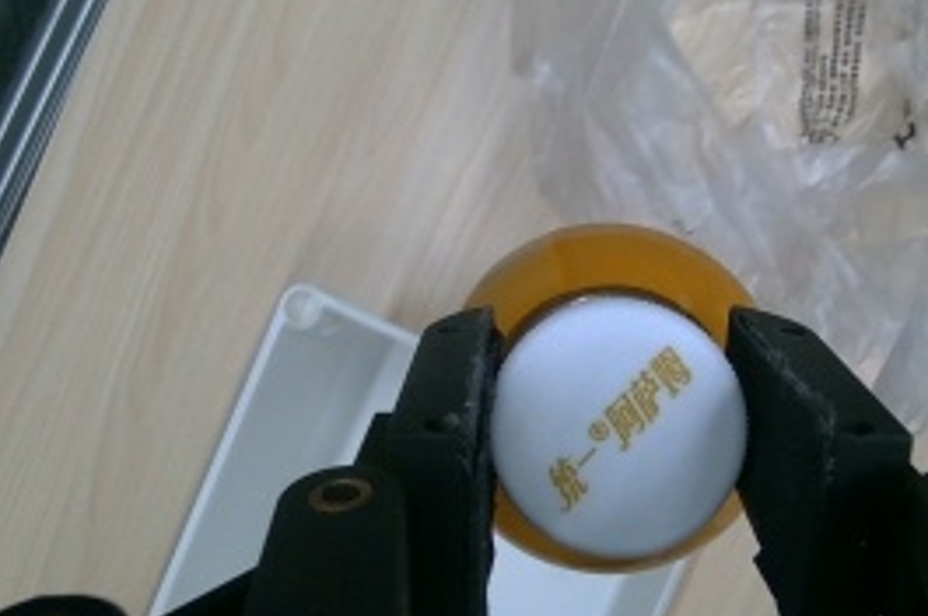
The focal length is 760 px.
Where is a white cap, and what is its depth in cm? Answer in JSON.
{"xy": [621, 414], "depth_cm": 8.9}
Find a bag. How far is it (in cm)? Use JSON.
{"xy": [817, 68], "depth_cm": 37.8}
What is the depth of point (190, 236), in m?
0.42
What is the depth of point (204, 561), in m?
0.35
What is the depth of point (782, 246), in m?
0.32
